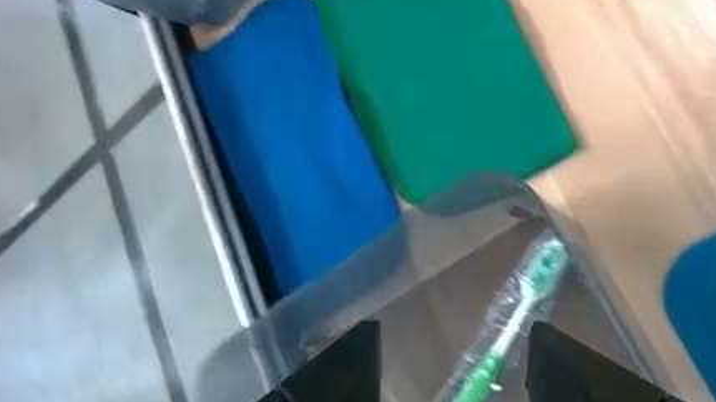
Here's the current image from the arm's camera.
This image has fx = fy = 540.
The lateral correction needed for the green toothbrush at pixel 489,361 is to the right.
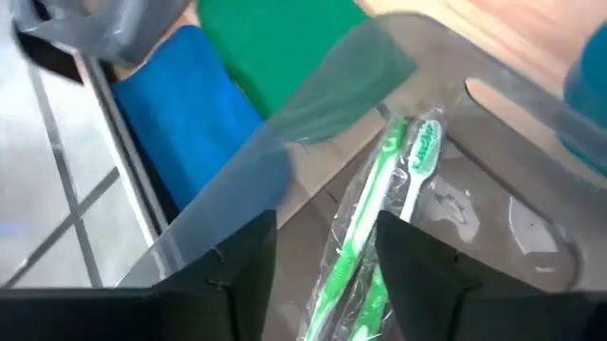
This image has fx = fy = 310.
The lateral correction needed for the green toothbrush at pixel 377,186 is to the right.
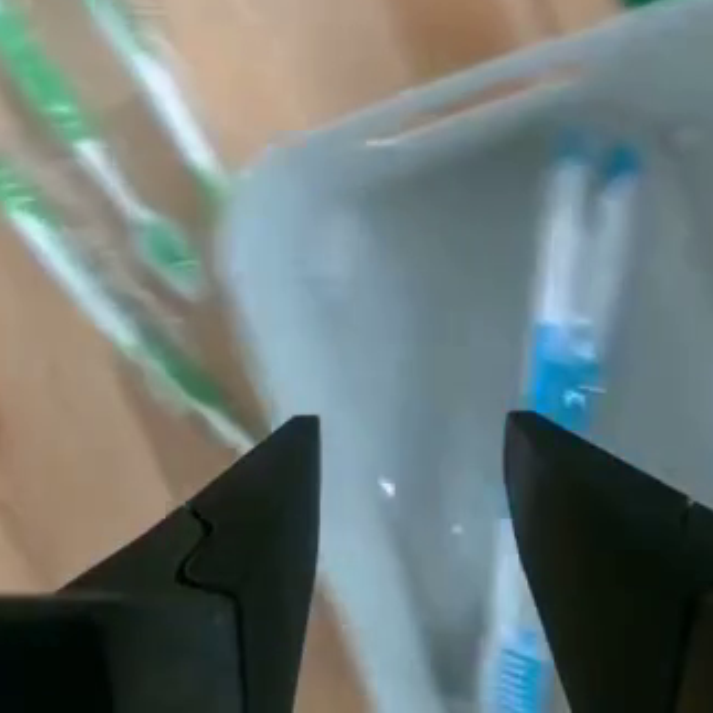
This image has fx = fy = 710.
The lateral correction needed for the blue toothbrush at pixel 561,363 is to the right.
